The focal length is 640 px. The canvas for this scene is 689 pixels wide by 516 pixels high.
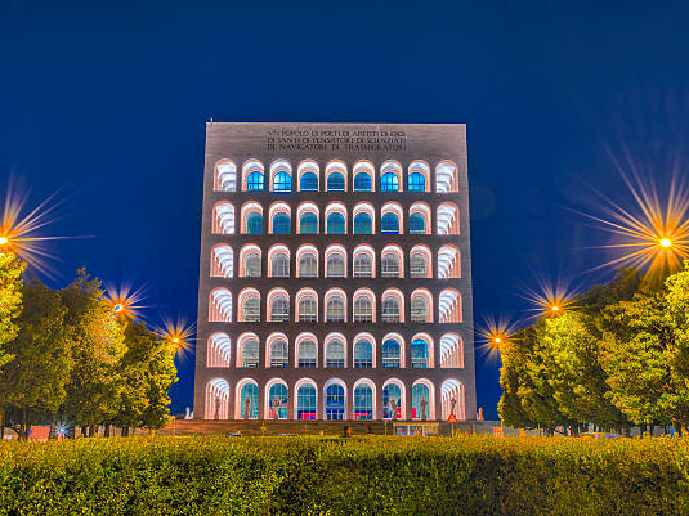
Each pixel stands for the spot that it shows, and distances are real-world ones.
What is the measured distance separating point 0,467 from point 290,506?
4.98 meters

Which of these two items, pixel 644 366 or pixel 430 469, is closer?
pixel 430 469

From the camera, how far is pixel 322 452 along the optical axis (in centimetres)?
1153

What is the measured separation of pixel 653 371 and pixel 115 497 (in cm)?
2818

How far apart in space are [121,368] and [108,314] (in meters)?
10.2

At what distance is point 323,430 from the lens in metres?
70.0

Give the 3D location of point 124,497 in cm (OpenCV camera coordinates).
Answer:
(-304, 331, 885)

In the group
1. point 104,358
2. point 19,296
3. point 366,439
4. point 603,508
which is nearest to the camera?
point 603,508

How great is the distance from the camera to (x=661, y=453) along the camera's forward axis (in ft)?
31.8

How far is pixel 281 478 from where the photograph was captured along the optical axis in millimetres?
11008

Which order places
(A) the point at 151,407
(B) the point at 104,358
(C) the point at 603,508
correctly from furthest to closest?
(A) the point at 151,407, (B) the point at 104,358, (C) the point at 603,508

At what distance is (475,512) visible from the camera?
10902 mm

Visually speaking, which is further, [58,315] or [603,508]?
[58,315]

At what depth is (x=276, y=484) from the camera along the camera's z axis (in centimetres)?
1087

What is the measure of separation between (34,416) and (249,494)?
3590 cm

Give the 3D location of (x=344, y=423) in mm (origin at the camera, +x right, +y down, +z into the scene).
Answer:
(-10, 18674, 72321)

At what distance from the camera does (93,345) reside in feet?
118

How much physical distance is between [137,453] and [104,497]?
2.73ft

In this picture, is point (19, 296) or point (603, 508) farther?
point (19, 296)

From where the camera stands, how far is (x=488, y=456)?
1114cm

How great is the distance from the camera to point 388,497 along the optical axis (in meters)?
10.8

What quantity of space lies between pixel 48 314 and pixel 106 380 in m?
4.94

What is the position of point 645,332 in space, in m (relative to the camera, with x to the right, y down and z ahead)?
(14.80, 3.67, 31.84)
